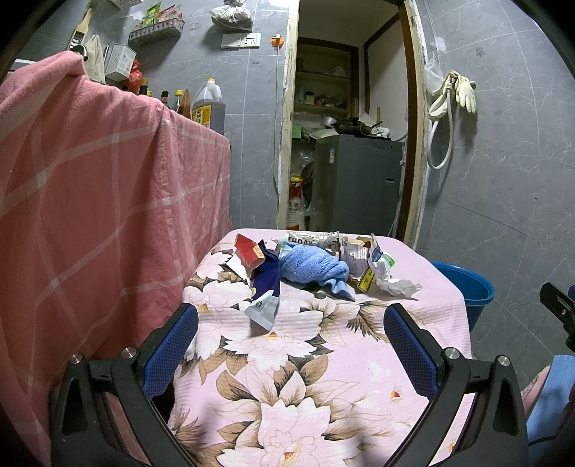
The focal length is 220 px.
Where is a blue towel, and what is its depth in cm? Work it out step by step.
Position in the image: (304, 265)
Endpoints: (281, 257), (347, 277)
Apparent size = √((347 - 281)² + (277 - 257)²) = 69 px
Physical size ≈ 9.4 cm
Distance = focal length · physical size / apparent size = 220 · 9.4 / 69 = 30.0 cm
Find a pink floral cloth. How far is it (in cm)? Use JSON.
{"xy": [316, 391], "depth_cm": 15.7}
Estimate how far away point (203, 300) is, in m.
0.25
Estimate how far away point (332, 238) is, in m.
0.34
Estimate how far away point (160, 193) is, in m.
0.24
